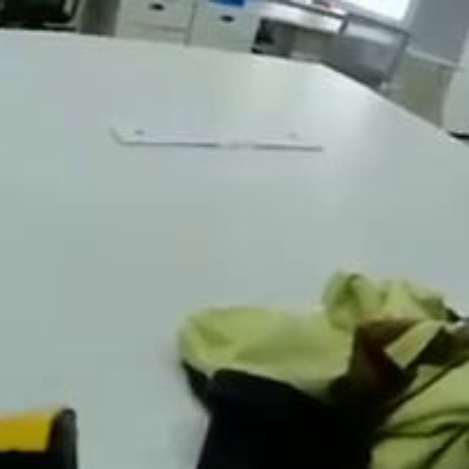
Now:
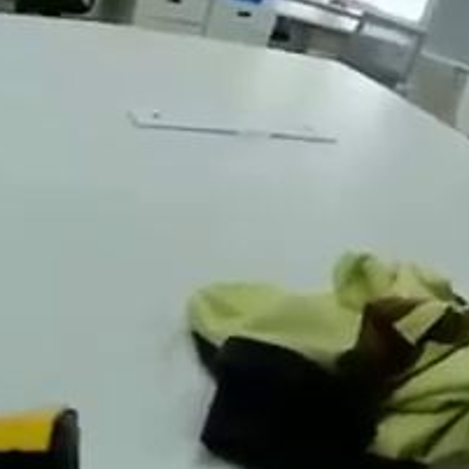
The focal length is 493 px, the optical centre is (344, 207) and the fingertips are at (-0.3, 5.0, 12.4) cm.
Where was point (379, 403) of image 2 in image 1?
[373, 429]
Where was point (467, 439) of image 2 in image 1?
[463, 460]
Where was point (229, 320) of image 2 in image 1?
[220, 350]
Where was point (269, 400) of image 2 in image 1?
[262, 431]
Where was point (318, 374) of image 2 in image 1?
[310, 403]
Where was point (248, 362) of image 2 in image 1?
[240, 395]
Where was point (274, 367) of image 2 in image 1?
[265, 398]
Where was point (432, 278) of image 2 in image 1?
[424, 295]
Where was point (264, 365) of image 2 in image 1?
[256, 396]
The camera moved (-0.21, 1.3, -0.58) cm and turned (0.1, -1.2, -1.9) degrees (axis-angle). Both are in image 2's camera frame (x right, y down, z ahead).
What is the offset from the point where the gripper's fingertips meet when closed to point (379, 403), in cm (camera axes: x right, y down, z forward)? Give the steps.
In image 1: (373, 429)
Lens distortion: too large to triangulate
Depth by eye: about 23.8 cm
Right of the camera: about 1.8 cm
Down from the camera: about 10.0 cm
Offset = (right, down, depth) - fingertips = (1.8, 10.0, 23.8) - (-0.3, 5.0, 12.4) = (2.1, 5.0, 11.4) cm
Is that point where the fingertips would close? no
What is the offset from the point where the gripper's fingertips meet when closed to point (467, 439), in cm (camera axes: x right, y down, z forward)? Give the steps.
In image 1: (463, 460)
Lens distortion: too large to triangulate
Depth by eye: about 24.1 cm
Right of the camera: about 6.7 cm
Down from the camera: about 12.6 cm
Offset = (right, down, depth) - fingertips = (6.7, 12.6, 24.1) - (-0.3, 5.0, 12.4) = (7.0, 7.6, 11.7) cm
Is that point where the fingertips would close? no
